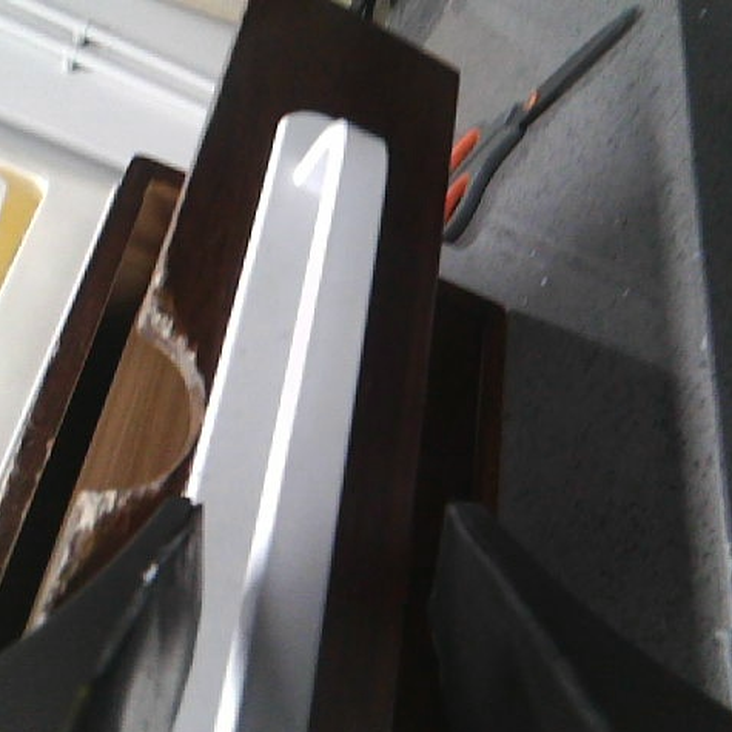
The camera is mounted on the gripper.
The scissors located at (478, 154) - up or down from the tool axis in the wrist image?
up
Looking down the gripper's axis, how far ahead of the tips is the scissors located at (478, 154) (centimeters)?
40.8 cm
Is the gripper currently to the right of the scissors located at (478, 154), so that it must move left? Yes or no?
no
